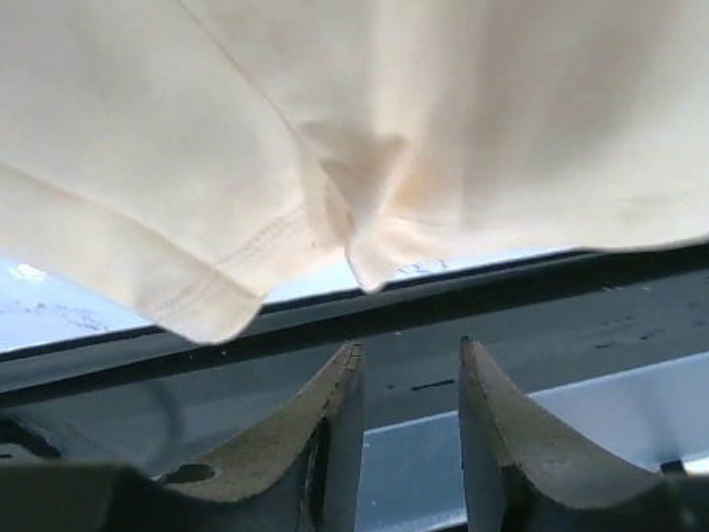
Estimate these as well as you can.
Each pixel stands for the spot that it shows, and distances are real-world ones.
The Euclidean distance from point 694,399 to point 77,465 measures 21.4 inches.
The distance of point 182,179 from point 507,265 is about 5.6 inches.
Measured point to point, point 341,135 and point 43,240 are 3.1 inches apart.
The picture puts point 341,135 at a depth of 6.1 inches.
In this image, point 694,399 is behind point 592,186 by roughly 13.0 inches.
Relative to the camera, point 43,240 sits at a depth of 6.3 inches.
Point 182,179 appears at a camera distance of 6.2 inches.
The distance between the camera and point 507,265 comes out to 9.8 inches.
